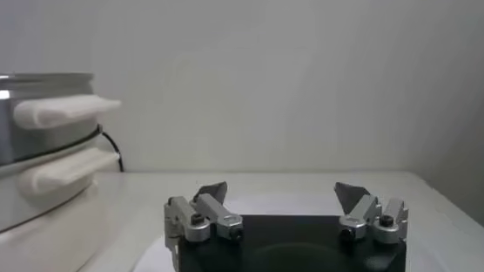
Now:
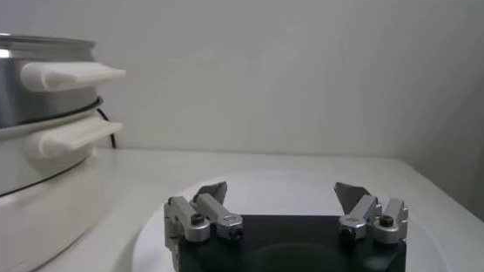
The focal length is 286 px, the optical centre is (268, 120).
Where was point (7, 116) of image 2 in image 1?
[6, 153]
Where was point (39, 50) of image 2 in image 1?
[34, 88]
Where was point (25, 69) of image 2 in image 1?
[18, 108]
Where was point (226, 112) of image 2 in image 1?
[230, 131]
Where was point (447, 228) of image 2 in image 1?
[460, 249]
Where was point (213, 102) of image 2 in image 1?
[217, 122]
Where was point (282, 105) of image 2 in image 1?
[286, 122]
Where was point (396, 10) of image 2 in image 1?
[397, 22]
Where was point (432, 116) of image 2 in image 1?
[442, 127]
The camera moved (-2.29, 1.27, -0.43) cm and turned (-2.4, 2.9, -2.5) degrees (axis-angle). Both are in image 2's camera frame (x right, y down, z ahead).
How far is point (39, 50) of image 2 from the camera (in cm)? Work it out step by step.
In image 1: (34, 88)
Lens distortion: small
With the camera's turn undone = (34, 88) rotated by (2.4, -2.9, 2.5) degrees = (9, 63)
Disparity in x = 9 − 39 = -30 px
Pixels from centre = 9 − 268 = -259 px
Depth = (focal length × move right − pixels from centre × move ahead) / disparity = (286 × (-2.29) − (-259) × (-0.43)) / (-30) = (-654.94 − 111.37) / (-30) = -766.31 / (-30) = 25.5 cm
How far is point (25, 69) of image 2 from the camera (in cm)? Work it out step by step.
In image 1: (18, 108)
Lens distortion: small
With the camera's turn undone = (18, 108) rotated by (2.4, -2.9, 2.5) degrees = (-9, 83)
Disparity in x = -9 − 25 = -34 px
Pixels from centre = -9 − 268 = -277 px
Depth = (focal length × move right − pixels from centre × move ahead) / disparity = (286 × (-2.29) − (-277) × (-0.43)) / (-34) = (-654.94 − 119.11) / (-34) = -774.05 / (-34) = 22.8 cm
